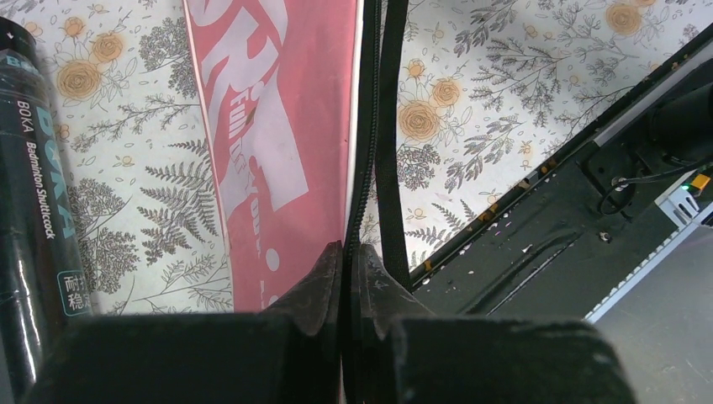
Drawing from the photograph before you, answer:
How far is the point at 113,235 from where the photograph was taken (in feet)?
1.046

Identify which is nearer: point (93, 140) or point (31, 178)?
point (31, 178)

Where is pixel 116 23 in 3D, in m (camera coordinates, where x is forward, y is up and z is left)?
(0.349, 0.178, 0.236)

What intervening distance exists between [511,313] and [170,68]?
39.6 cm

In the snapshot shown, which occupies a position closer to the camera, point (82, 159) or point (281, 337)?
point (281, 337)

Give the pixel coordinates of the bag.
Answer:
[277,125]

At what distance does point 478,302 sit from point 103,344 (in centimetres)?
33.4

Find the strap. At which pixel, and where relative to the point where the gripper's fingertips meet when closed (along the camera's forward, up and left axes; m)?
(391, 125), offset (0.202, 0.096, -0.034)

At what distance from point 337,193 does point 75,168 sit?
0.312 meters

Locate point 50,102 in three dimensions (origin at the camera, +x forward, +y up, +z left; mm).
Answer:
(334, 97, 287)

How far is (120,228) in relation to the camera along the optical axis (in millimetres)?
320

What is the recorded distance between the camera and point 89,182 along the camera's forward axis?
324mm

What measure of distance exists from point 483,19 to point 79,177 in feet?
1.392

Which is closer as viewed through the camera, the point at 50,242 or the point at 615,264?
the point at 50,242

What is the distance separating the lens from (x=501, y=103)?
1.192 feet

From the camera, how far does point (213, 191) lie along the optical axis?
33.0cm

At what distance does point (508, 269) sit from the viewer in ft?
1.103

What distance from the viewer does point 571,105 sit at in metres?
0.368

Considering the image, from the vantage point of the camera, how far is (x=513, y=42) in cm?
37.5
